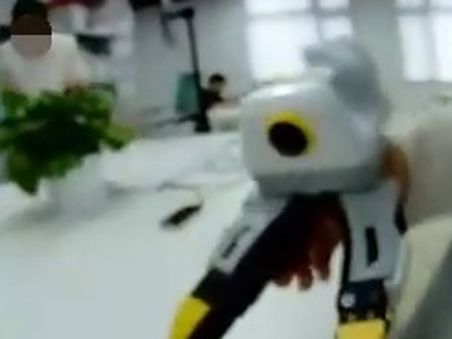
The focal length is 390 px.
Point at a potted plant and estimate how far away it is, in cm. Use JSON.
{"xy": [54, 135], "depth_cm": 78.5}
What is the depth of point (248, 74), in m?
4.986
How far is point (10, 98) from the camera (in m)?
0.801
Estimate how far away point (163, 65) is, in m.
5.069
